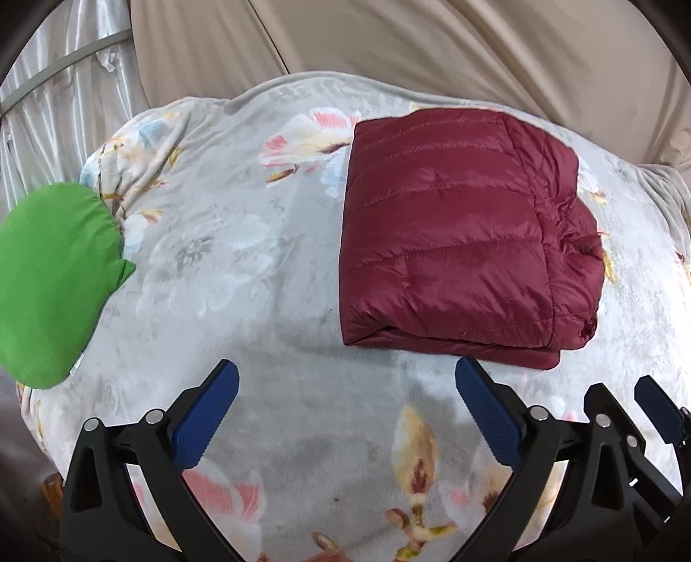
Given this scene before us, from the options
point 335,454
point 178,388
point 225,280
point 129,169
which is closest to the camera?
point 335,454

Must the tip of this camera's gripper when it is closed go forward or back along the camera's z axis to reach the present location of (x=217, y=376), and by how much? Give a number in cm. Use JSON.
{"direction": "back", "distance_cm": 3.9}

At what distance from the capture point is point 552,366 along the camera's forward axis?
181mm

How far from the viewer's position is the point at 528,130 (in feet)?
0.656

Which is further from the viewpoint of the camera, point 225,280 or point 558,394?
point 225,280

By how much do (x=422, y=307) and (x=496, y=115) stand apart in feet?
0.769

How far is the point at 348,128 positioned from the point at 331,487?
510 millimetres

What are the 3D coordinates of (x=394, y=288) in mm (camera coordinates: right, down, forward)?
(33, 3, 177)

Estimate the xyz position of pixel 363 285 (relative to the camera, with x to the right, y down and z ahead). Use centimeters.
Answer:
(1.3, 0.2, 18.6)

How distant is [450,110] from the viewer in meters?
0.234

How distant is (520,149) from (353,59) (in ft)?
1.338

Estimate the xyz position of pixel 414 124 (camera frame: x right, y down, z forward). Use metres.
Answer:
(0.075, -0.170, 0.242)

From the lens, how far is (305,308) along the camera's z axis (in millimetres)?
257

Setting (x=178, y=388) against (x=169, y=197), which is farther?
(x=169, y=197)

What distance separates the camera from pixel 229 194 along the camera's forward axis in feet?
1.244

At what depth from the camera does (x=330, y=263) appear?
0.284 meters

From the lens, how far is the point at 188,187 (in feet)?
1.295

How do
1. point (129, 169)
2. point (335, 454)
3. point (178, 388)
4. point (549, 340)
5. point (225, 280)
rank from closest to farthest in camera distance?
point (549, 340) < point (335, 454) < point (178, 388) < point (225, 280) < point (129, 169)

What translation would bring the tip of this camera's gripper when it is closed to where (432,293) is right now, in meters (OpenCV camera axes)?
(0.058, -0.028, 0.039)

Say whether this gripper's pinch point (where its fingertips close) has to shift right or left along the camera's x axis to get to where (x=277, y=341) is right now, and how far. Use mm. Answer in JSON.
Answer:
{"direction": "left", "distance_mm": 63}

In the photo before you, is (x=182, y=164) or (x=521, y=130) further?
(x=182, y=164)

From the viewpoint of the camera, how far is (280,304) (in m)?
0.262

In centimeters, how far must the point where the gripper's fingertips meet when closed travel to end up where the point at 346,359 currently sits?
10.0

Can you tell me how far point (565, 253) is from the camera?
159 mm

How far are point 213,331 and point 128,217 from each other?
33.1 cm

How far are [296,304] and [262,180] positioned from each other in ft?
0.761

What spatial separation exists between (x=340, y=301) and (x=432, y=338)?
7.6 centimetres
